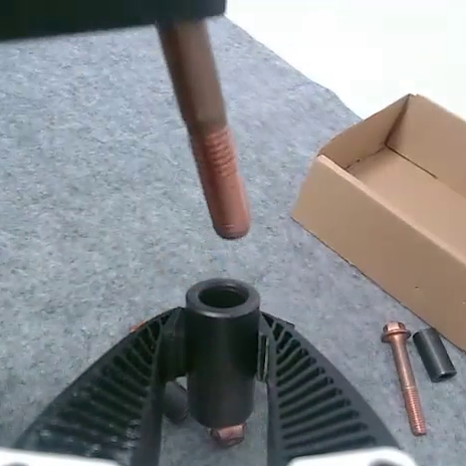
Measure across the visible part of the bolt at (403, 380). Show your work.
Real span ≈ 7.3 cm
Endpoints: (393, 321), (412, 432)
Span in the image = √((412 − 393)² + (432 − 321)²) = 113 px
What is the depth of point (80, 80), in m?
0.44
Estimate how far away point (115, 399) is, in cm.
8.7
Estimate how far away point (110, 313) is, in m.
0.29
